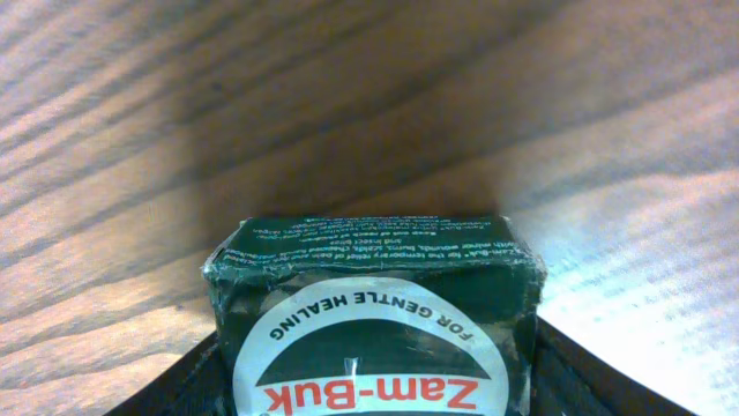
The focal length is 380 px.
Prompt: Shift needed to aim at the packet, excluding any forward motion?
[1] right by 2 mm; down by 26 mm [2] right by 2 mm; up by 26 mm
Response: [2]

